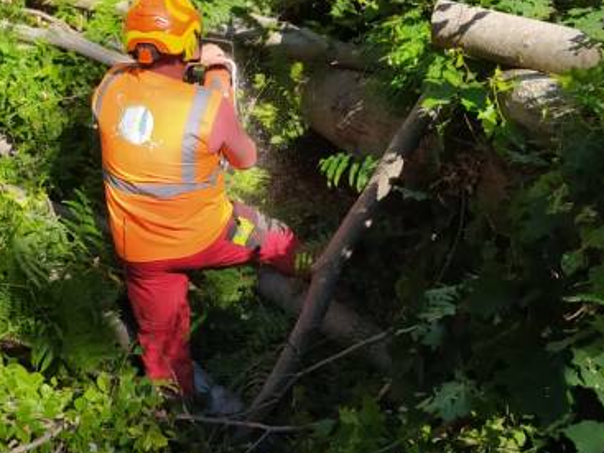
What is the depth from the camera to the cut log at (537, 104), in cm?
339.3
